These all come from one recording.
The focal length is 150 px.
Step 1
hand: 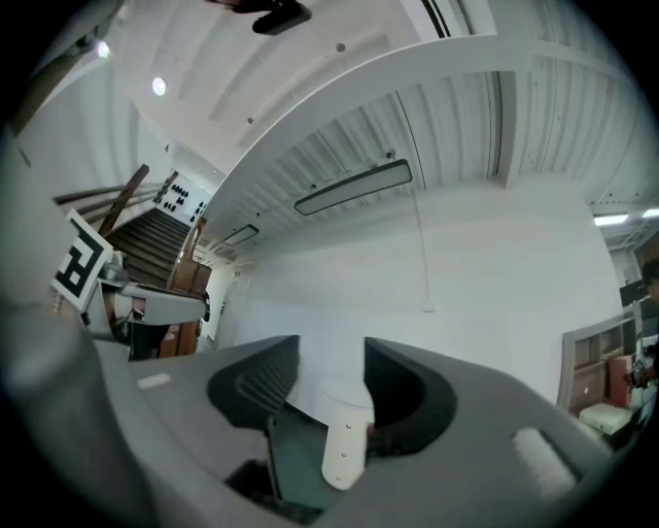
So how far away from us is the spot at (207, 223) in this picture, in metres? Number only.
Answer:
2.33
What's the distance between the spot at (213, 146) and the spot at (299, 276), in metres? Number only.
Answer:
5.70
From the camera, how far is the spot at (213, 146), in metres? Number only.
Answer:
3.79
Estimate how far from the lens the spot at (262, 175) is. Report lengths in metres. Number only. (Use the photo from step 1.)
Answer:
1.57
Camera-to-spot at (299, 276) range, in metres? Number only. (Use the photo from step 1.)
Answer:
2.08
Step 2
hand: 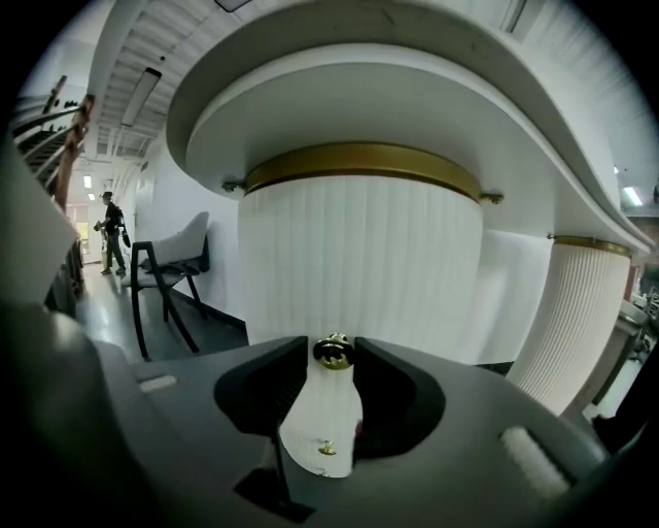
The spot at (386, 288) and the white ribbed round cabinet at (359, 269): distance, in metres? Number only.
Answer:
0.02
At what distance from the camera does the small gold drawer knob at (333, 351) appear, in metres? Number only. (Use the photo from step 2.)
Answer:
0.10
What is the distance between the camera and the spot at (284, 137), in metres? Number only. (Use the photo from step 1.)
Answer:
0.98
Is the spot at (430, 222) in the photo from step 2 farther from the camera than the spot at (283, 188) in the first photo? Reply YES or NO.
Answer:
NO
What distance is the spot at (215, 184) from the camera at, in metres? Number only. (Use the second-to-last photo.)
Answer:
5.45
